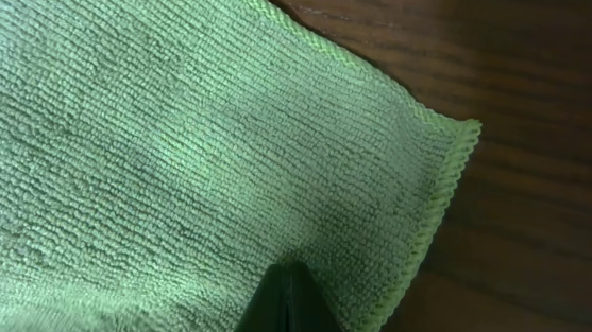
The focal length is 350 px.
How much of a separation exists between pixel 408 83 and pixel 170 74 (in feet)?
0.228

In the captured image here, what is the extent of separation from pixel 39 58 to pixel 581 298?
17.0cm

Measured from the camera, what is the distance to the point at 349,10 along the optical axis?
10.0 cm

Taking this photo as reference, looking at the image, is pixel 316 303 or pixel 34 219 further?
pixel 34 219

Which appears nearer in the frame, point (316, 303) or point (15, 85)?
point (316, 303)

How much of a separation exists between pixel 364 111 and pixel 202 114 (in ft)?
0.153

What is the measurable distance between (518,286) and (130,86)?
0.407 ft

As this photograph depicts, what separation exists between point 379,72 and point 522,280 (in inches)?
2.72

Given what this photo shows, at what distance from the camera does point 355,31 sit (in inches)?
3.94

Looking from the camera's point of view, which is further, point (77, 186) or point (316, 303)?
point (77, 186)

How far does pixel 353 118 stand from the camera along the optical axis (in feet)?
0.323

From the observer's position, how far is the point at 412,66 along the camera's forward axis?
0.324 feet

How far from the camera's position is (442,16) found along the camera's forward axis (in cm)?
9.9

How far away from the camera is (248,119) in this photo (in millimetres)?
99

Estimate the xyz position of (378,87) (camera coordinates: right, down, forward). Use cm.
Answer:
(2.3, -2.2, 9.9)

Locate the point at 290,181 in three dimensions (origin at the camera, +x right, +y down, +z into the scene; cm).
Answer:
(-0.2, 0.4, 9.8)

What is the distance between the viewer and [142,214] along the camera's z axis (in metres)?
0.098

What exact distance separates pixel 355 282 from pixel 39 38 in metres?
0.119

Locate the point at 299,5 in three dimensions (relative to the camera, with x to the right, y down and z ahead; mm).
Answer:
(1, -47, 101)

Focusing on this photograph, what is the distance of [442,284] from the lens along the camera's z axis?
9.7 cm

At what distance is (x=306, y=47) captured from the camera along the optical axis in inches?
3.95
